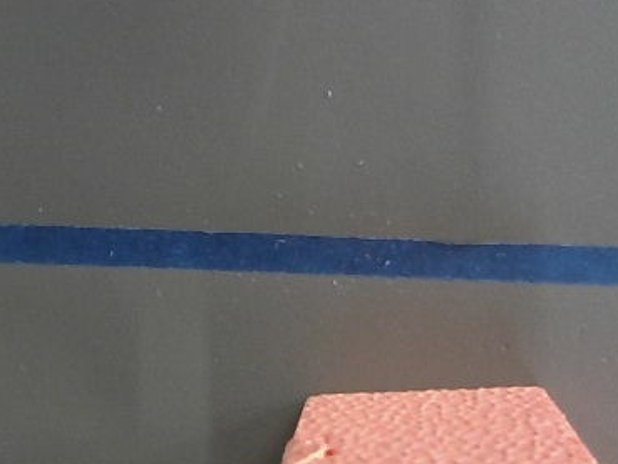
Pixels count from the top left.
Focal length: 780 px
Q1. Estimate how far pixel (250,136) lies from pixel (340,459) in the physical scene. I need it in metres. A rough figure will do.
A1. 0.08

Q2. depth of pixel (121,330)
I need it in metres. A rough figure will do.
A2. 0.21

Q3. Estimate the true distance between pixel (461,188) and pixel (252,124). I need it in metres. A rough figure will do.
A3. 0.06

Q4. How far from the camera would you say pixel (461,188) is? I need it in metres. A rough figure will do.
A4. 0.19

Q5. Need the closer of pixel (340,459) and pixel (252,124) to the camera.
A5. pixel (340,459)

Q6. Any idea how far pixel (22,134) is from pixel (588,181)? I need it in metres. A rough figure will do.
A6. 0.14

